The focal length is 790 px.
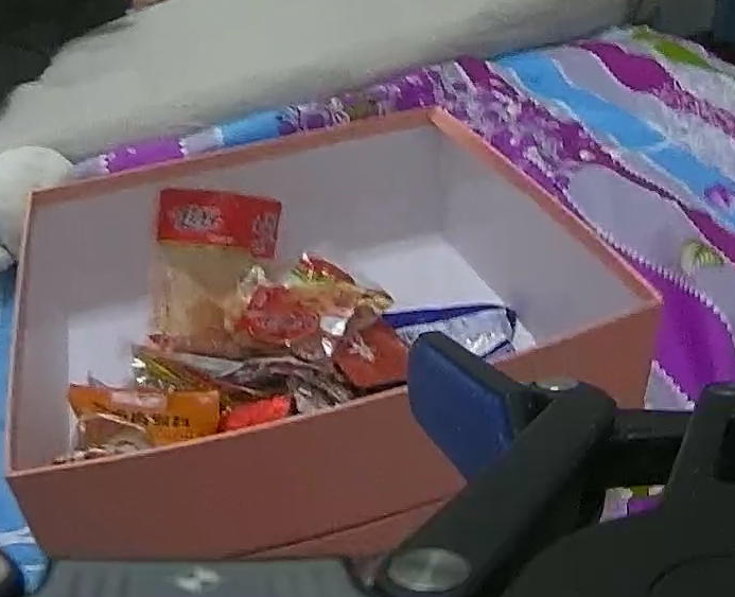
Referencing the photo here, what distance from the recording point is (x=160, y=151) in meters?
0.733

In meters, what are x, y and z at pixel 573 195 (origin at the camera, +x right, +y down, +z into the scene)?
(0.186, -0.086, 0.687)

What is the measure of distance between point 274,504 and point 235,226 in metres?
0.290

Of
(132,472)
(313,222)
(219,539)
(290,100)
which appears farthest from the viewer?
(290,100)

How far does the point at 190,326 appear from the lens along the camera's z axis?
55.4cm

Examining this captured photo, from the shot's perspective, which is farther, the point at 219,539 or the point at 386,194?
the point at 386,194

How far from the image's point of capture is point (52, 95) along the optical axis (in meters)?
0.872

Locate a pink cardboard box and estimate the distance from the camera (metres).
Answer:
(223, 493), 0.352 metres

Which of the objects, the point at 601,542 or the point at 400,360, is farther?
the point at 400,360

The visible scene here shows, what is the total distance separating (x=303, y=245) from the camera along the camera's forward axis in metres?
0.648

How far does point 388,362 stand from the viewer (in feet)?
1.625

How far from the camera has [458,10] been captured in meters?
0.969

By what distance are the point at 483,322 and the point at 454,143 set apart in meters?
0.144

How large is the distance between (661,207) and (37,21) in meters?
0.857

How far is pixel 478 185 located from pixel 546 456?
512 mm

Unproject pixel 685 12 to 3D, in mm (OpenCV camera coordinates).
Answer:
(1083, -870, 2323)

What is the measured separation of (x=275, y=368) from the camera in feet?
1.605

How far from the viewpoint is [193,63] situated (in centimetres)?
88.7
